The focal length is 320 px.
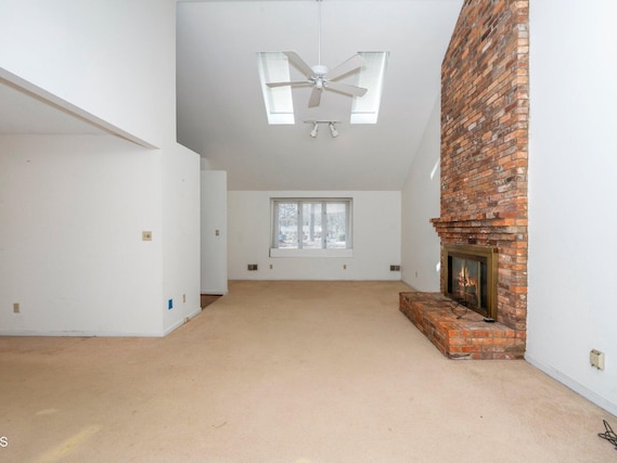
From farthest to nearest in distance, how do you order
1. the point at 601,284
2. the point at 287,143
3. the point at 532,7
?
the point at 287,143 > the point at 532,7 > the point at 601,284

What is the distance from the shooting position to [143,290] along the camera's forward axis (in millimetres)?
3524

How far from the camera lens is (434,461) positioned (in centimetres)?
158

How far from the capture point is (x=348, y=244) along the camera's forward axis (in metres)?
7.24

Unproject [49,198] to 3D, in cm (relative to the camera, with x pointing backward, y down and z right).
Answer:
(-355, -35, -280)

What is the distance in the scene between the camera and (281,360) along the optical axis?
2847mm

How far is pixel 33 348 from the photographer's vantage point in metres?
3.21

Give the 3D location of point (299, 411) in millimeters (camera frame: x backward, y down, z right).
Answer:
(-2042, 1150, -53)

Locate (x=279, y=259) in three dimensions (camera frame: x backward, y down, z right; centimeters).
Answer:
(-721, 64, -65)

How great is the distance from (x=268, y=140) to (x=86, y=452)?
4985 millimetres

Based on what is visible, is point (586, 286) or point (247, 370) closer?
point (586, 286)

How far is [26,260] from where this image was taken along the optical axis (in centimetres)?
358

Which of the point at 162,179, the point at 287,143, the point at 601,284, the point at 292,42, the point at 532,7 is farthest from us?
the point at 287,143

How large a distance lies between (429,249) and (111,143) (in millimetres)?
4583

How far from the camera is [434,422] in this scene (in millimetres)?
1898

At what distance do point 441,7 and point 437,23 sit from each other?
0.18 m

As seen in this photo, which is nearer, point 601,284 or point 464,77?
point 601,284

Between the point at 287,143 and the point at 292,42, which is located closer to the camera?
the point at 292,42

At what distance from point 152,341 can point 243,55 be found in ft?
12.4

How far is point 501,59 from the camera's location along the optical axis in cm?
293

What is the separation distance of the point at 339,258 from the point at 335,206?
1207mm

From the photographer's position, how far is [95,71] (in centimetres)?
244

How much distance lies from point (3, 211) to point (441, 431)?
4.64 metres
